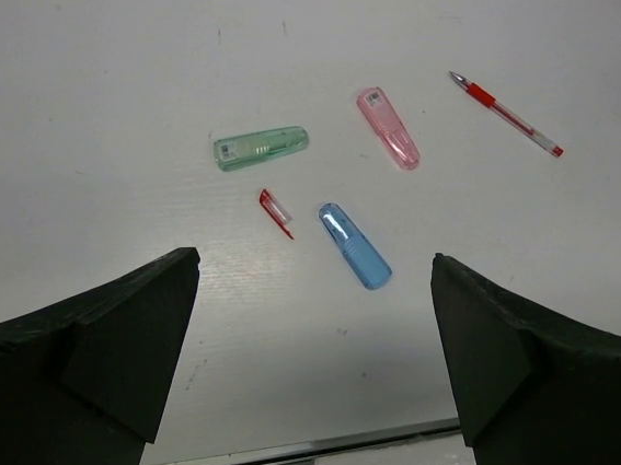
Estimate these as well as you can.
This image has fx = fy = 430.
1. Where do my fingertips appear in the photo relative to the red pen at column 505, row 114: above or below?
below
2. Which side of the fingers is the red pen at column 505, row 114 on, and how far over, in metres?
right 0.178
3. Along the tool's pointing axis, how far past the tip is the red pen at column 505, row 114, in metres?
0.265
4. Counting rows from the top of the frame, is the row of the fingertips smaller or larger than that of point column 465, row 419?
smaller
